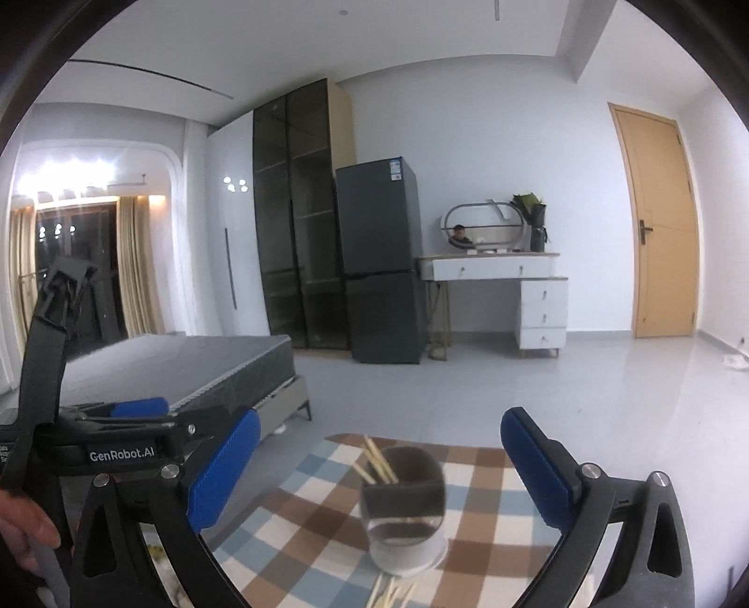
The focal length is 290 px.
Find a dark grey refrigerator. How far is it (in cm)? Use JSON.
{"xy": [378, 195], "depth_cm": 173.2}
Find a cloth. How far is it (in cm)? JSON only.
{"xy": [300, 552], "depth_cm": 34.2}
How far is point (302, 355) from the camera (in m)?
2.342
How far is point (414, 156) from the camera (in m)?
2.084
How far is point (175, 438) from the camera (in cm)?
11.2
